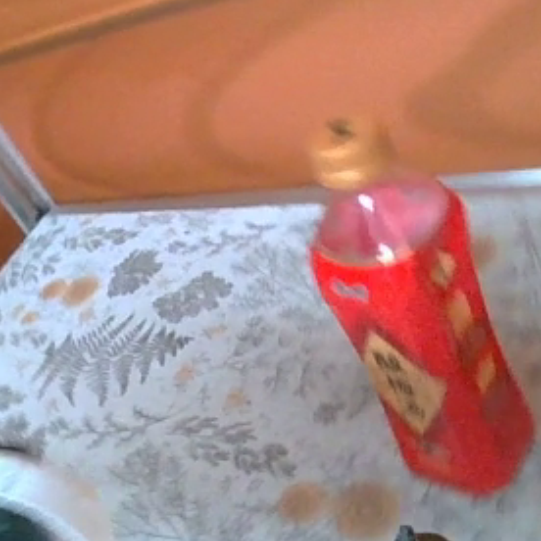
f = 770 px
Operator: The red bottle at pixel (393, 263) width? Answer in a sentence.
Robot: The width of the red bottle at pixel (393, 263) is 61 mm.
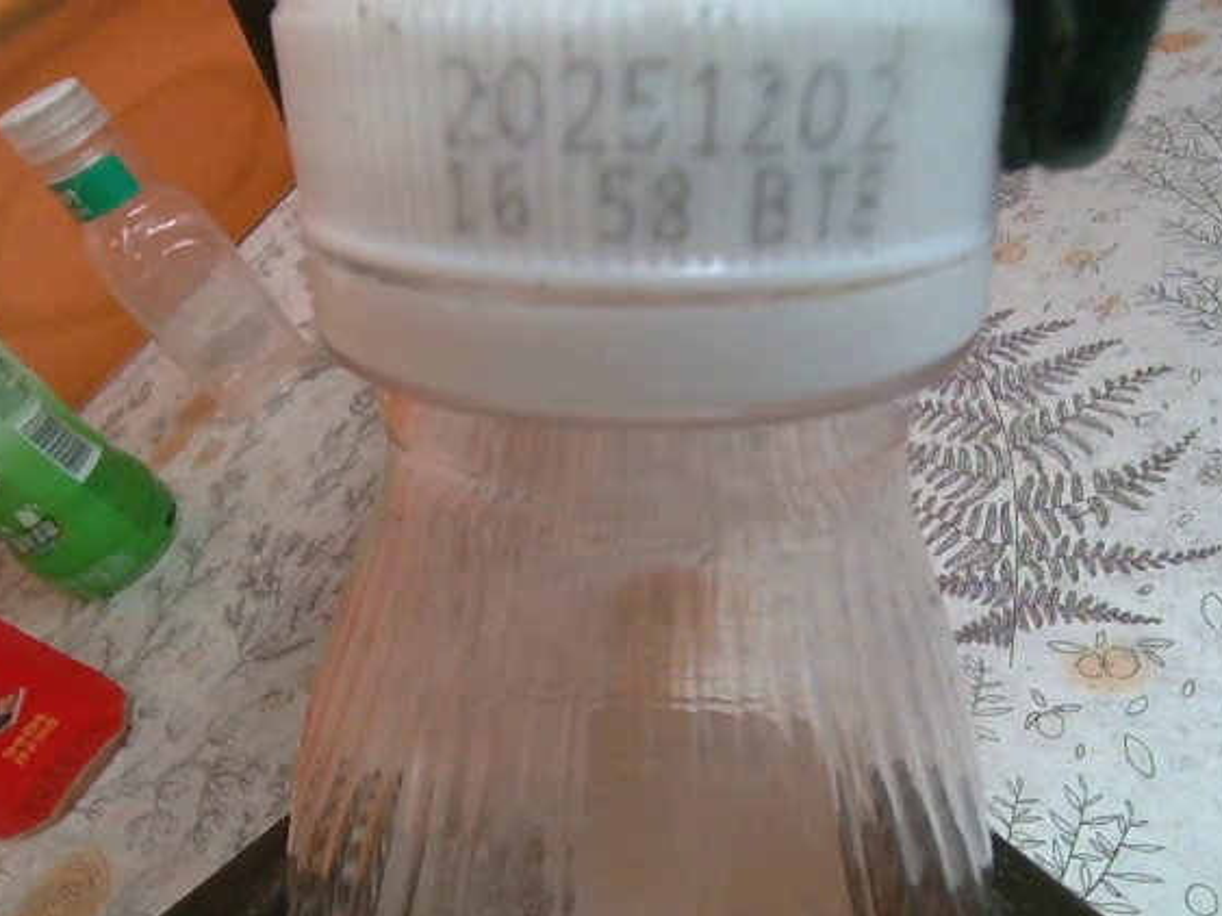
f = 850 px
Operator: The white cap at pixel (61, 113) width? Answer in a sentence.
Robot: The width of the white cap at pixel (61, 113) is 26 mm.
